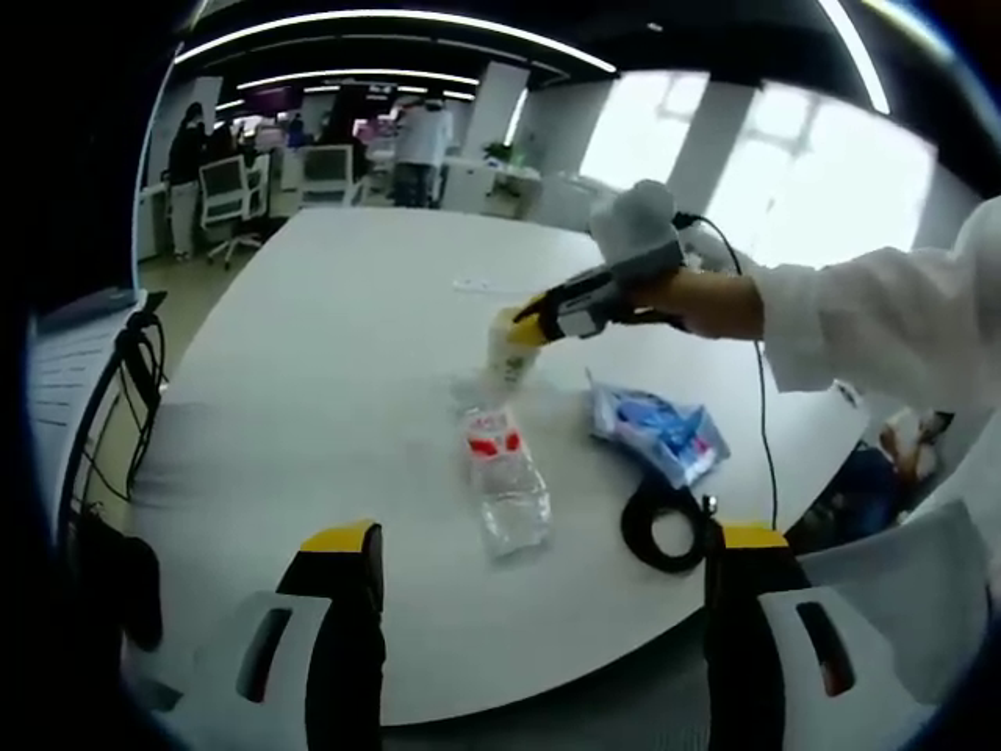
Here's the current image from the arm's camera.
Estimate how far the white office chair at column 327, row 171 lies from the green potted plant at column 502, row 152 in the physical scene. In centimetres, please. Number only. 196.7
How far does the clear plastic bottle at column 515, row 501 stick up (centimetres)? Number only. 5.7
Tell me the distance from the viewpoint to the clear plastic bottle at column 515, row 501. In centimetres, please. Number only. 25.3
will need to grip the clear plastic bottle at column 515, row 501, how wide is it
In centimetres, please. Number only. 5.3
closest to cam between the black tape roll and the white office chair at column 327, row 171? black tape roll
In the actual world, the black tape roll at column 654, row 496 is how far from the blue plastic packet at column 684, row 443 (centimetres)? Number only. 8.2
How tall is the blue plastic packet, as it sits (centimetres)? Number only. 5.8
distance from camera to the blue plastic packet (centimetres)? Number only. 36.5
